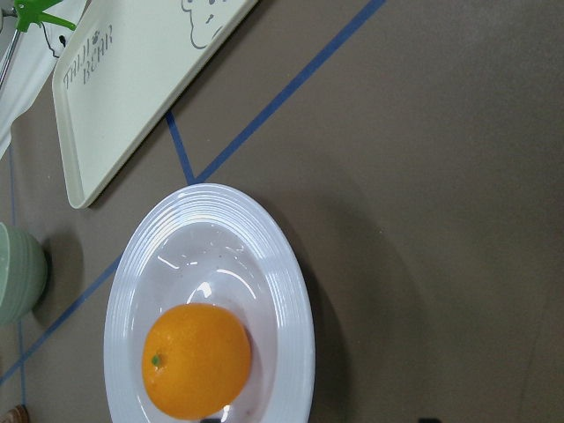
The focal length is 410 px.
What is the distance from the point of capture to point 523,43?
0.677ft

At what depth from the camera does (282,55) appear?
0.315 m

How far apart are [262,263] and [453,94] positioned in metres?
0.148

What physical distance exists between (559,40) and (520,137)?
50mm

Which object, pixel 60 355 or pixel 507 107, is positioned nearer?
pixel 507 107

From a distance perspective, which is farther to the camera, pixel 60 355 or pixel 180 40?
pixel 60 355

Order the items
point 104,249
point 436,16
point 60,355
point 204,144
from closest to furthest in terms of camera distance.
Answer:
point 436,16 → point 204,144 → point 104,249 → point 60,355

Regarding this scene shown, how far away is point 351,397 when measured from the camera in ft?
0.776

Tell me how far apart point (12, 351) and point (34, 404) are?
110 mm

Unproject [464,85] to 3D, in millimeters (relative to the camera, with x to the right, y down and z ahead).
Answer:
(100, -69, 223)

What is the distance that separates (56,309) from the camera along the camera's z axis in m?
0.499

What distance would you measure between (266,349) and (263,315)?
22 mm

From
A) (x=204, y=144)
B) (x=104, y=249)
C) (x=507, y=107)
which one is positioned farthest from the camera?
(x=104, y=249)

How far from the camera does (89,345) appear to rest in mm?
436

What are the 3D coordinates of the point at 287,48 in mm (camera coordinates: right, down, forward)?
(4, -124, 313)

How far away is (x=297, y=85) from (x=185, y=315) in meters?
0.182

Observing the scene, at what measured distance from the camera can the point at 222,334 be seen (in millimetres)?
259

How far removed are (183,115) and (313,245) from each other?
0.200 metres

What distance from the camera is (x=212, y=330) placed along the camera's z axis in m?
0.259

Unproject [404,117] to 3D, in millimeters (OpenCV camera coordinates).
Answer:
(73, -55, 242)

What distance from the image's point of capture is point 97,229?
46.4 centimetres

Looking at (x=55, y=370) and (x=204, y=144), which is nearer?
(x=204, y=144)

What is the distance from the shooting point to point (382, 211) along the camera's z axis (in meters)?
0.242
